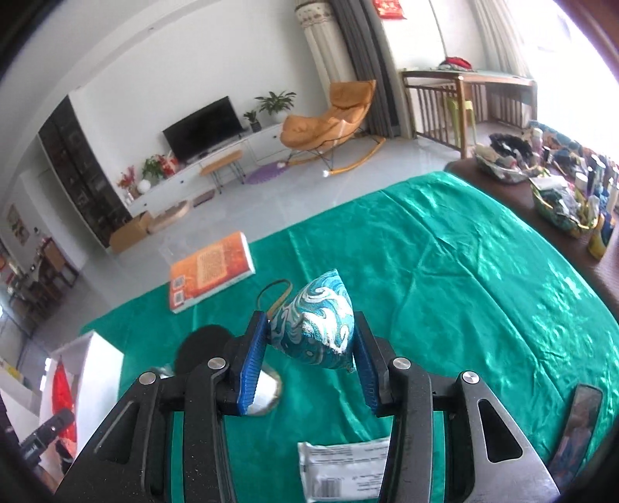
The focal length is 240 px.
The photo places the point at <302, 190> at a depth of 1.81 m.
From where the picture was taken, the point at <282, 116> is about 2.33 m away.
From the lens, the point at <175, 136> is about 2.21 m away.
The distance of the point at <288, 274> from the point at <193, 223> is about 2.02 m.
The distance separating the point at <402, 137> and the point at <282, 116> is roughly 1.31 m.
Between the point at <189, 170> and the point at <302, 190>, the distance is 1.49 m.
